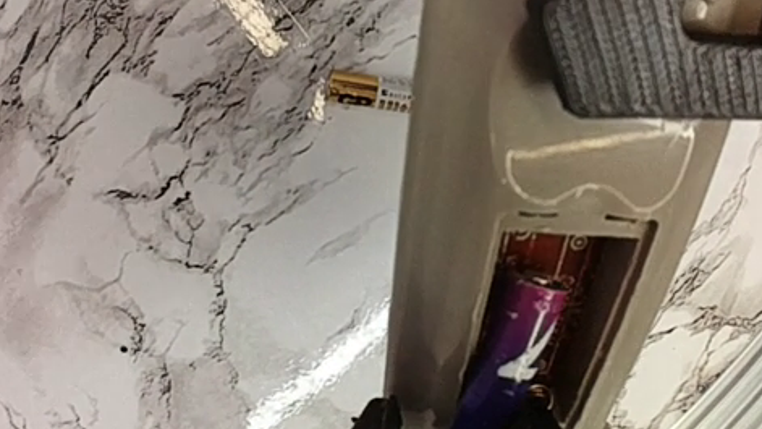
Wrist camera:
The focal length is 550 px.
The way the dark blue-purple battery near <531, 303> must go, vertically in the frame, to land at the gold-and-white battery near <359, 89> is up.
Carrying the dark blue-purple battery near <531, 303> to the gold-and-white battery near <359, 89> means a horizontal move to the left in the frame.
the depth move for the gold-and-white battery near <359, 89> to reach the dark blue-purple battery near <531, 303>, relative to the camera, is closer
